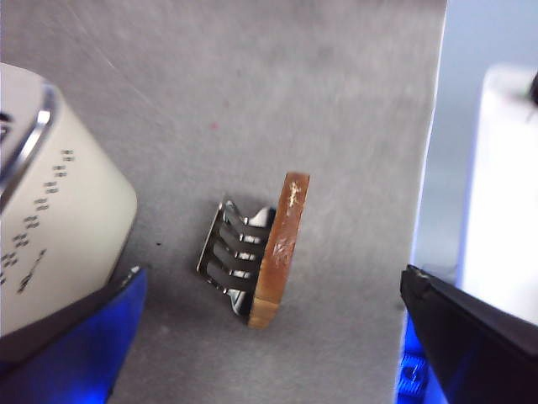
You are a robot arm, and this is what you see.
My fingers vs the rack seen at x=229, y=257: how far apart, left to right? Measure in cm.
Answer: 4.8 cm left
The toaster seen at x=59, y=219: left or right of the hand?
Answer: left
how far forward must the claw go to be level with the toaster seen at x=59, y=219
Measure in cm.
Answer: 14.7 cm
